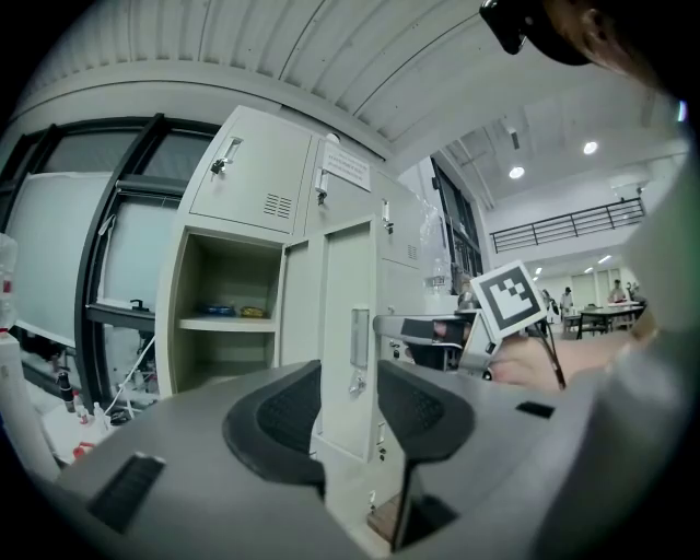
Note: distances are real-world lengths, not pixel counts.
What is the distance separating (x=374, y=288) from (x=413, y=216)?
702mm

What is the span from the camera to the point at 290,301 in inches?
14.82

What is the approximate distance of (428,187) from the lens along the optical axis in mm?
2034

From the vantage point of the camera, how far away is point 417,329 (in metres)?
0.17

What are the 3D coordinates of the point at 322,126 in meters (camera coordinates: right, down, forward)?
(-0.229, -1.316, 1.113)

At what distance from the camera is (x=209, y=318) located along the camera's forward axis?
14.74 inches

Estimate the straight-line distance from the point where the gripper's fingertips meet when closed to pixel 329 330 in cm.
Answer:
19.2

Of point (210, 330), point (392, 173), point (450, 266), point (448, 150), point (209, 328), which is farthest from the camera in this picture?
point (448, 150)

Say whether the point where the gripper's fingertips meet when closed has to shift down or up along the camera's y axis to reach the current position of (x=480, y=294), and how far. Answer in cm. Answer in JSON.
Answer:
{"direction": "up", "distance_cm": 3.8}

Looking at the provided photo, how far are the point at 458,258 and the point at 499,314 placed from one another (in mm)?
3766

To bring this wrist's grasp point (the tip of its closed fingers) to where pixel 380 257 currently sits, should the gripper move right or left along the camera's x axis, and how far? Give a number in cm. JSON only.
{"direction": "right", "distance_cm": 4.0}

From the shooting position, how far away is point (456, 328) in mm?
155

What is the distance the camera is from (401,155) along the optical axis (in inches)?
53.22

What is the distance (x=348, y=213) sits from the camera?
0.53 meters

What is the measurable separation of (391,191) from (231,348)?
100.3 centimetres

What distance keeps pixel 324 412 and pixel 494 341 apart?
0.31 m

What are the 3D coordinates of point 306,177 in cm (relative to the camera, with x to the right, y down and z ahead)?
(-13.0, -31.5, 45.9)

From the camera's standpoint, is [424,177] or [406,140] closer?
[406,140]

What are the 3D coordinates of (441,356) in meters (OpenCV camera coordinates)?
(0.125, 0.105, 0.195)

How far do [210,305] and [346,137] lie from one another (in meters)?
1.67

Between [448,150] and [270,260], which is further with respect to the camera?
[448,150]

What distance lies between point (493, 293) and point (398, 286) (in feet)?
1.65

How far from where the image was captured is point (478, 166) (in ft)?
11.38

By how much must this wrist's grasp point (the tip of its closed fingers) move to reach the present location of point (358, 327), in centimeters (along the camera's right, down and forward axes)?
(0.7, 2.3, 14.4)

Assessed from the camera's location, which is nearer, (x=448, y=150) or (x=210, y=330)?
(x=210, y=330)

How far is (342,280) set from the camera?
292 mm

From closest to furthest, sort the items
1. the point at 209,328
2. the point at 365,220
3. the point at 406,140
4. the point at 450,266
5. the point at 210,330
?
the point at 365,220 → the point at 209,328 → the point at 210,330 → the point at 406,140 → the point at 450,266
